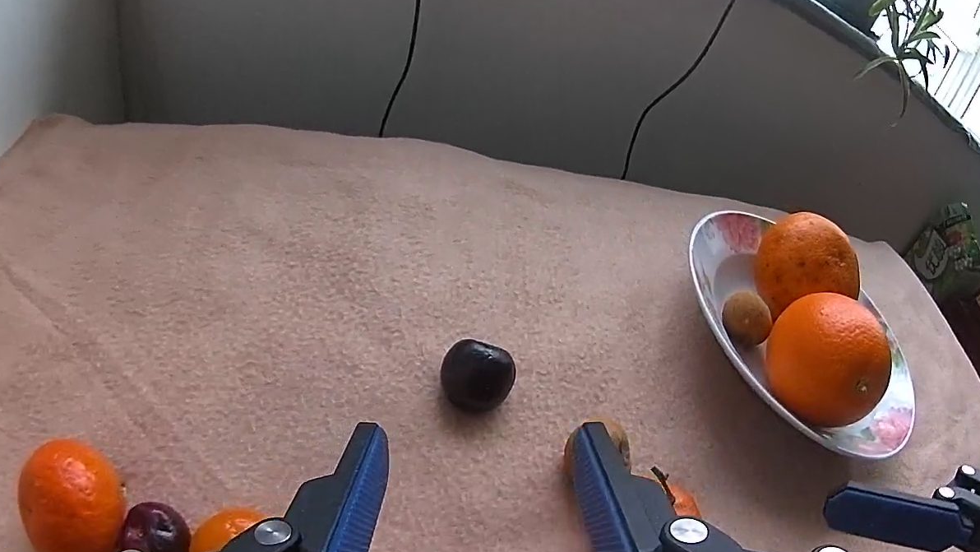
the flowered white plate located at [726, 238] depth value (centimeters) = 28.1
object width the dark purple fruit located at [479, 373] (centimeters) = 2.7
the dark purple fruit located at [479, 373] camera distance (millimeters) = 182
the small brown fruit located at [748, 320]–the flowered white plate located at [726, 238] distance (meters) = 0.067
